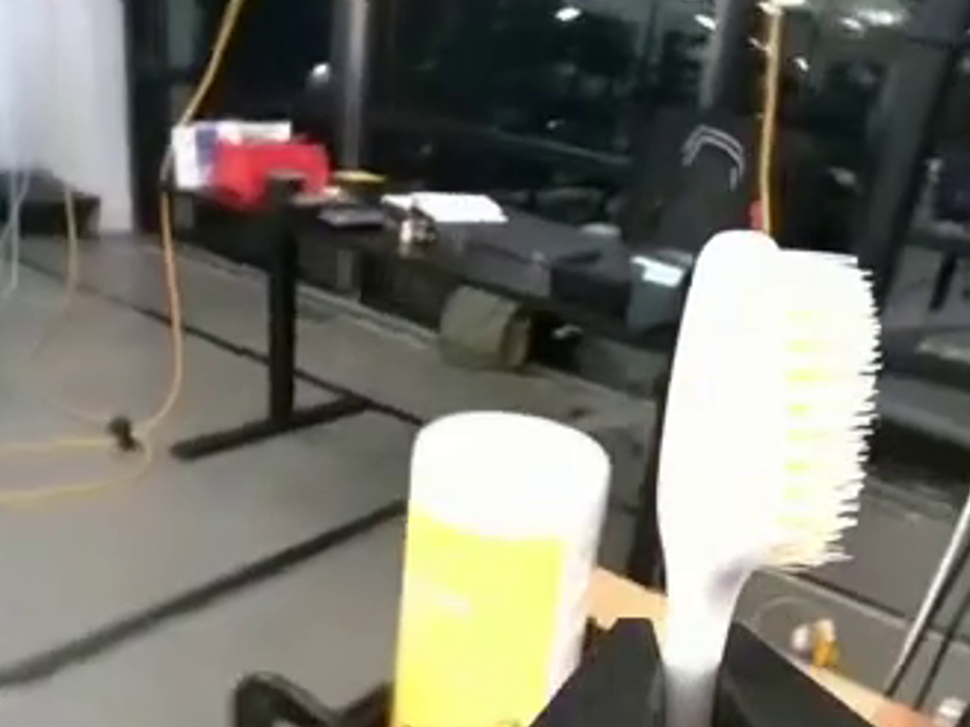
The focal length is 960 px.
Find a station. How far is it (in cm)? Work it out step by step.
Pixel: (495, 595)
Opposite edges: (400, 605), (583, 621)
Span in pixels = √((583 − 400)² + (621 − 605)²) = 184 px
True span ≈ 10.2 cm
Depth = focal length × true span ÷ span in pixels = 960 × 10.2 ÷ 184 = 53.2 cm
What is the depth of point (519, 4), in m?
3.504
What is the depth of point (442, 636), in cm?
52.2
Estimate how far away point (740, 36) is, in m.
3.065
